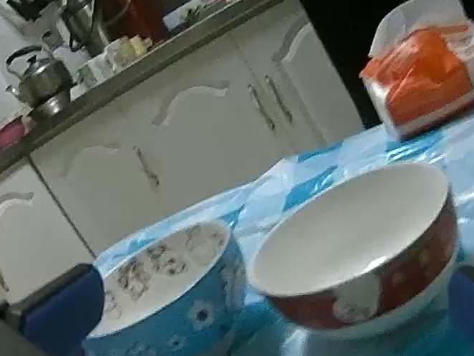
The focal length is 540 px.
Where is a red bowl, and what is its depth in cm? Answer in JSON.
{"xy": [342, 236], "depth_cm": 27.4}
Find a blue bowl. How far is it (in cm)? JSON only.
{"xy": [156, 319], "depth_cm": 25.1}
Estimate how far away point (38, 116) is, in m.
1.523
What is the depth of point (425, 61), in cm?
44.0
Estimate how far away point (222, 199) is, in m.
0.548
